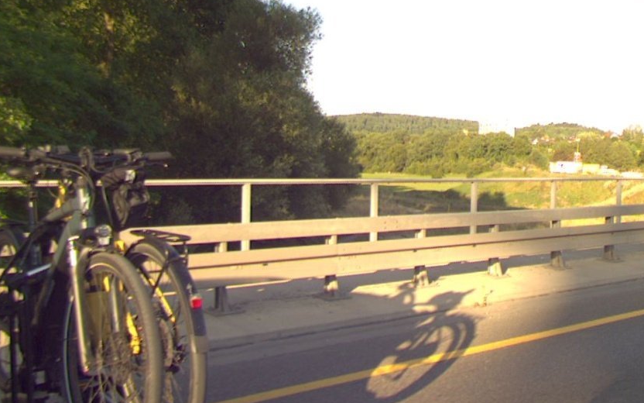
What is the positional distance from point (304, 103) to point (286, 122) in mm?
1735

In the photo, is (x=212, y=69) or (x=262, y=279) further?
(x=212, y=69)

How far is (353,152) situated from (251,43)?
1606 cm

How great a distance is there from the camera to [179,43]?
48373 mm

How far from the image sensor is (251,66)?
42.7 m

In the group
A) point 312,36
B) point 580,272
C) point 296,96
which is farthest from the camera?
point 312,36

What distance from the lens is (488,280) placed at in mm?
9272

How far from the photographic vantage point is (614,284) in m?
9.75

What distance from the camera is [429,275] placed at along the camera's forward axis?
9.12 metres

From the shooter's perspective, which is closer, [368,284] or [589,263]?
[368,284]

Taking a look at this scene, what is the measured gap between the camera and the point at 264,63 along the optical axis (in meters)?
44.7

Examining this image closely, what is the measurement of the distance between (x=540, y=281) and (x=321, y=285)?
2.77 metres

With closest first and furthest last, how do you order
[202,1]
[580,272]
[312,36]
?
[580,272] → [312,36] → [202,1]

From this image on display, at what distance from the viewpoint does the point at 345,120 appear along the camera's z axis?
52705mm

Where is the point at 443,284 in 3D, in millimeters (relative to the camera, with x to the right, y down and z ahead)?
(1438, 928, 9019)

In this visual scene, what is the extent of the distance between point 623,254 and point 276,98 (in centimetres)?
2851

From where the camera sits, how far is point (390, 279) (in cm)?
920

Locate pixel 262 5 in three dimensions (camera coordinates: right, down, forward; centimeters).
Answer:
(-312, -987, 4006)

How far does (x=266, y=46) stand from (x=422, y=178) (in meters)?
30.1

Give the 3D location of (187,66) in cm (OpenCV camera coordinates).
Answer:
(-734, -715, 4250)

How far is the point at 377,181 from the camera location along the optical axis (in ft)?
34.0

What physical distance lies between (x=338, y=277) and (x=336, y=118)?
44.2m

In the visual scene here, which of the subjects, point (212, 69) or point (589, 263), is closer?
point (589, 263)
